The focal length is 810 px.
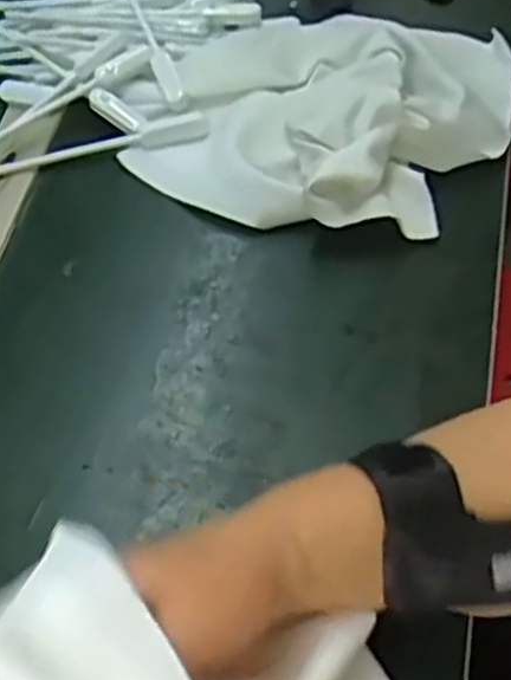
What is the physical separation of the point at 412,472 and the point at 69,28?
421 millimetres

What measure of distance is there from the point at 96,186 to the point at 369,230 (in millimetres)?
178

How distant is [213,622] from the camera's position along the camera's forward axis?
28.8cm

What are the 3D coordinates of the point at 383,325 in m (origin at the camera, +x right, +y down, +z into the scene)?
(0.073, -0.005, 0.482)

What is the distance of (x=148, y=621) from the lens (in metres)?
0.26

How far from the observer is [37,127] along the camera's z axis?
0.56 m

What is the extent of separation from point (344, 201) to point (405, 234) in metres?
0.04

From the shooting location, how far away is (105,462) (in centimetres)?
41.9

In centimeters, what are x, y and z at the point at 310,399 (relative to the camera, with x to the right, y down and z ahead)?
(3.0, 3.5, 45.2)

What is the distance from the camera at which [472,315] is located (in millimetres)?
483

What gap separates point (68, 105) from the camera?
0.56 metres

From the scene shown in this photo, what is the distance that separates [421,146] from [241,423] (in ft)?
0.71

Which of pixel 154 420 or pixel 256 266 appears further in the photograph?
pixel 256 266

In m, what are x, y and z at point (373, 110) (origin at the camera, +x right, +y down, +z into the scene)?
(0.068, -0.131, 0.513)

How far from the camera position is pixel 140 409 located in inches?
17.31

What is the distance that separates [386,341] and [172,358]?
12.3 cm

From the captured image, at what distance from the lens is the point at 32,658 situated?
0.800 ft

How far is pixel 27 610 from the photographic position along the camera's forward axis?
25.5cm

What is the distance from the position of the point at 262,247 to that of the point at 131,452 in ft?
0.50
